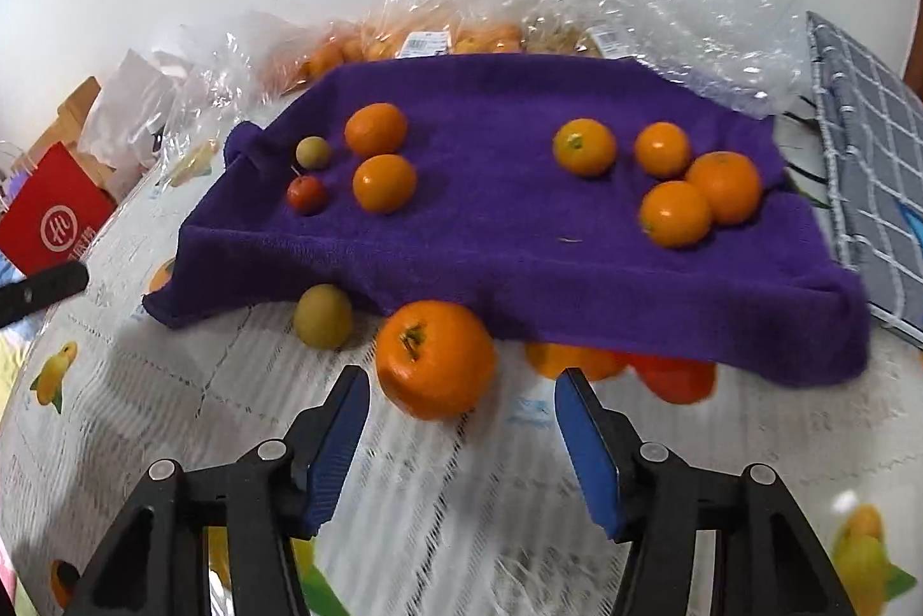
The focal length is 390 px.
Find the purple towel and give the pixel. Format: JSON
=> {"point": [486, 254]}
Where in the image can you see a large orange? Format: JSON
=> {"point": [434, 358]}
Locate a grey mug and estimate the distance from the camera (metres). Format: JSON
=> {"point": null, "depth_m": null}
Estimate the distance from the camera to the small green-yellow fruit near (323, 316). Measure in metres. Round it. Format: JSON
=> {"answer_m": 0.15}
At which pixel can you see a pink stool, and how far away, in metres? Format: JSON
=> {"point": null, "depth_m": null}
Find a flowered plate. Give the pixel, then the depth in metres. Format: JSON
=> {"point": null, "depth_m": null}
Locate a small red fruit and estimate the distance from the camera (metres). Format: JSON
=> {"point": [307, 193], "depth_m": 0.21}
